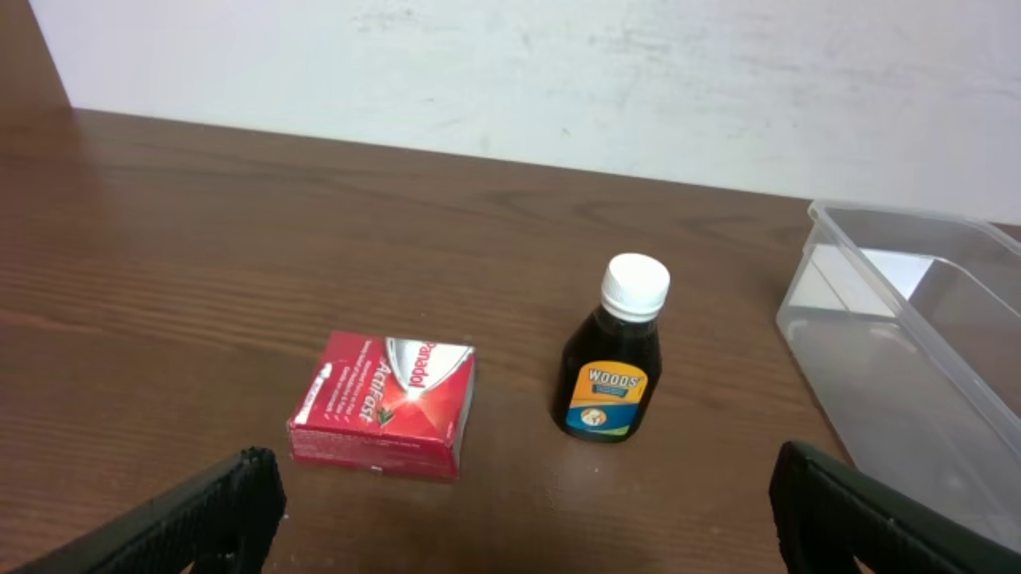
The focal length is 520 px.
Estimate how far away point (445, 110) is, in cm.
57.8
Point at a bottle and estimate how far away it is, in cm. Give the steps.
Position in the image: (611, 365)
Endpoints: (571, 338), (660, 356)
Size in the image = √((660 - 571)² + (356 - 338)²) = 91 px
Real size ≈ 4.7 cm
Distance = focal length × real size / size in the image = 520 × 4.7 / 91 = 26.9 cm
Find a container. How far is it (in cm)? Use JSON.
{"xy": [898, 319], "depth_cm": 27.5}
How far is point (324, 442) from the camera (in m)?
0.260
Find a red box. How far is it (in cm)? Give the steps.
Position in the image: (380, 413)
Endpoints: (307, 394), (466, 413)
Size in the image = √((466 - 307)² + (413 - 394)²) = 160 px
Real size ≈ 8.3 cm
Distance = focal length × real size / size in the image = 520 × 8.3 / 160 = 27.0 cm
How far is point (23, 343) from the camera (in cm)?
31.7
